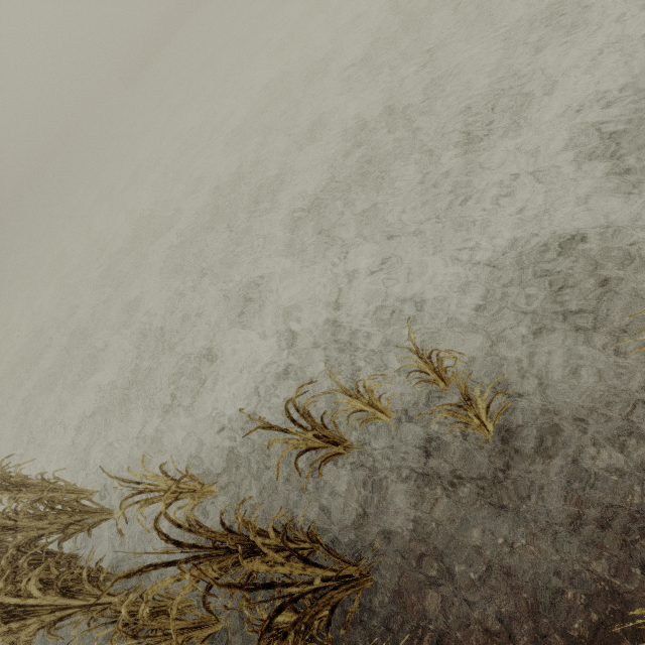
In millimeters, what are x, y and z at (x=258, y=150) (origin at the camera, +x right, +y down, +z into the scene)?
(-2006, -5386, 10109)

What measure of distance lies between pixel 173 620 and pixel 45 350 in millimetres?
13609

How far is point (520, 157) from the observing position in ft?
15.3

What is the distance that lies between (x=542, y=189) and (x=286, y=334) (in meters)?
4.24

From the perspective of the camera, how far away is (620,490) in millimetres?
2588

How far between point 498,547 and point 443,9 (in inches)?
428

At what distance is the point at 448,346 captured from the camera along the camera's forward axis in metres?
3.94

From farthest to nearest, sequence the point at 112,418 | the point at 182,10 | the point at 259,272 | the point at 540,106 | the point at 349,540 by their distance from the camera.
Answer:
the point at 182,10, the point at 112,418, the point at 259,272, the point at 540,106, the point at 349,540

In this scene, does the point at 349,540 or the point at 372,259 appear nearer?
the point at 349,540

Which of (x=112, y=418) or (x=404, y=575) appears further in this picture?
(x=112, y=418)

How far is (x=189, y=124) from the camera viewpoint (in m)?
17.1

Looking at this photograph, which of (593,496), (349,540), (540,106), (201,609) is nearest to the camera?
(593,496)

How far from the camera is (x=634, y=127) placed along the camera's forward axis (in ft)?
12.9

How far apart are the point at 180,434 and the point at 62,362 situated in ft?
25.5

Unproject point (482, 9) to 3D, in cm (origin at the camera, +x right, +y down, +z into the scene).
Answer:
(342, -669, 690)

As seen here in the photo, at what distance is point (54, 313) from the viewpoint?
555 inches

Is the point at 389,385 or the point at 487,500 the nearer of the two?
the point at 487,500

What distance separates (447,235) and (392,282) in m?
1.04

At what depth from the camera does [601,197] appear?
12.4 ft

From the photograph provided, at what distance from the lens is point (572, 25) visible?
17.2 ft

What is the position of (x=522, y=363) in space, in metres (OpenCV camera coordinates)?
(2.12, 0.43, 3.42)

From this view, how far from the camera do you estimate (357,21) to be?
34.8ft
